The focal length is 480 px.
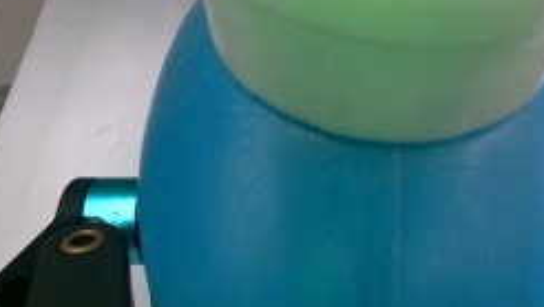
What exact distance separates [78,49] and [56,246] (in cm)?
24.6

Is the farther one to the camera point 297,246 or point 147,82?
point 147,82

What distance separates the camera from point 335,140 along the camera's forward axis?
0.064m

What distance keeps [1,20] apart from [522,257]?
148.4 cm

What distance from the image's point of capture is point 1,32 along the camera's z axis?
1.254m

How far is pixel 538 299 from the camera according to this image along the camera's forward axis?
0.204 feet

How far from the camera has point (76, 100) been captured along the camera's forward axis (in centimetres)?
27.3

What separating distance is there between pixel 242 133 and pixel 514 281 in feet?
0.130

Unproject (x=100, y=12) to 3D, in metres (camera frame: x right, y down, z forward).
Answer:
(-0.115, -0.095, 0.317)

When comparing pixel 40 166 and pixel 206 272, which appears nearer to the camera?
pixel 206 272

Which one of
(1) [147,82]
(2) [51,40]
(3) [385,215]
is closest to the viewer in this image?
(3) [385,215]

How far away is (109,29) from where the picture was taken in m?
0.307

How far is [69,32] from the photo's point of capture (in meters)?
0.307

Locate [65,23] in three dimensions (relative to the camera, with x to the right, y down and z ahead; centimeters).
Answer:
(-13.6, -8.6, 31.2)

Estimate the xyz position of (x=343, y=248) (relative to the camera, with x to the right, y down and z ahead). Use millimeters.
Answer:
(9, 12, 61)

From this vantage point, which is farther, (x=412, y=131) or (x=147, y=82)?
(x=147, y=82)

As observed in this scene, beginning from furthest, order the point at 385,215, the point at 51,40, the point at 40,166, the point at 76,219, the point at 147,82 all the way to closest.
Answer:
the point at 51,40, the point at 147,82, the point at 40,166, the point at 76,219, the point at 385,215

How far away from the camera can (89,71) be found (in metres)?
0.286

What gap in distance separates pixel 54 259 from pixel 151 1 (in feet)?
0.914

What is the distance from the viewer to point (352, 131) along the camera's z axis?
0.208 feet

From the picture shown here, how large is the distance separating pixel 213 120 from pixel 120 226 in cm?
3.8

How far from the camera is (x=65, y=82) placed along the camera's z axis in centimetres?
28.1

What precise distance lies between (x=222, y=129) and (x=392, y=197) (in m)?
0.025
